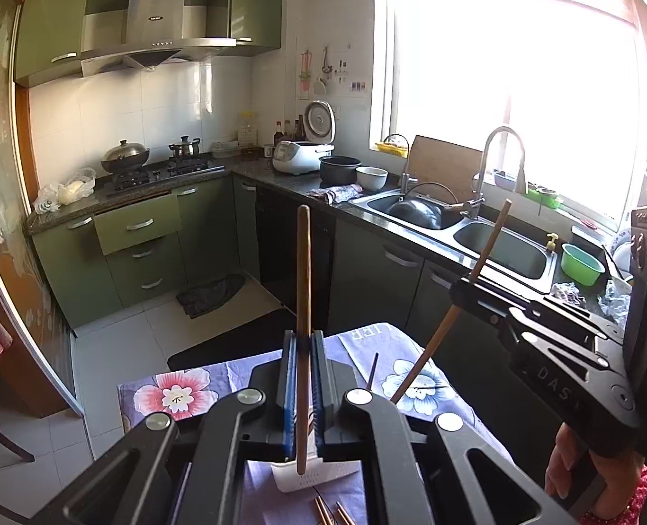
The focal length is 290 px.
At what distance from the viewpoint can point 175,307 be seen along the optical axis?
67.23 inches

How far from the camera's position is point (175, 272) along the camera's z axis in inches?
65.50

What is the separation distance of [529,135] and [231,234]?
180.8 cm

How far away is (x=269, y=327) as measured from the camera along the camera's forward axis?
5.340 ft

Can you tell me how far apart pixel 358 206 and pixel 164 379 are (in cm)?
90.2

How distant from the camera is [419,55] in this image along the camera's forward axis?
1.215m

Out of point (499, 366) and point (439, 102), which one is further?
point (439, 102)

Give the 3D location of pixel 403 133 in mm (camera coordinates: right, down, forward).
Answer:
(460, -725, 1483)

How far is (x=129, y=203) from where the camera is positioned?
124.8 cm

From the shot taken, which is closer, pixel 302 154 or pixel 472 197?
pixel 472 197

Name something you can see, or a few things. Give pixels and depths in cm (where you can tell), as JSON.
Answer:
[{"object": "purple flowered tablecloth", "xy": [162, 392], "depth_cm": 44.8}, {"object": "long brown wooden chopstick", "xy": [303, 291]}]

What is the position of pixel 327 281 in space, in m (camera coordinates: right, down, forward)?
(0.016, 0.083, 1.298)

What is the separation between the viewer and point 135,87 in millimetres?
1404

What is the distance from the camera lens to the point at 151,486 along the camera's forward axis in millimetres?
41

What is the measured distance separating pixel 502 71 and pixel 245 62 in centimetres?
185.7

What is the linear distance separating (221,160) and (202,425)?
2.082 metres

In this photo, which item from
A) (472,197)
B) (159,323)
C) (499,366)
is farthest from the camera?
(159,323)

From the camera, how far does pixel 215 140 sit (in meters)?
2.016
